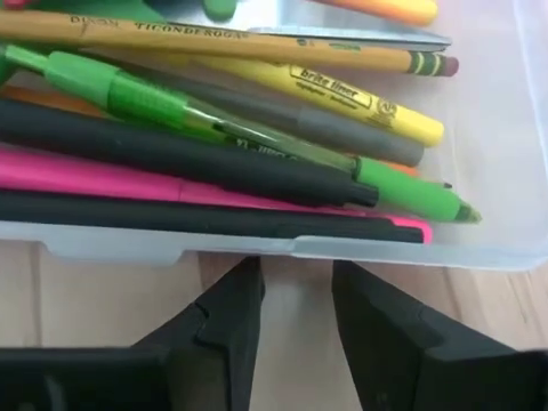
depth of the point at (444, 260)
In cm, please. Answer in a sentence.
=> Relative to the camera, the point at (444, 260) sits at a depth of 11.1 centimeters.
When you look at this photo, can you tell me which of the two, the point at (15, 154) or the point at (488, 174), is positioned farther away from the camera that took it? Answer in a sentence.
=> Of the pair the point at (15, 154) and the point at (488, 174), the one farther out is the point at (488, 174).
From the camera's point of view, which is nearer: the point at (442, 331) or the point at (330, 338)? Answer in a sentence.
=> Of the point at (442, 331) and the point at (330, 338), the one in front from the camera's view is the point at (442, 331).
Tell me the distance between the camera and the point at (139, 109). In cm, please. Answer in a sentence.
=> Seen from the camera, the point at (139, 109) lies at a depth of 9.1 centimeters.
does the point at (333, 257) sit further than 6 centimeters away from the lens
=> Yes.
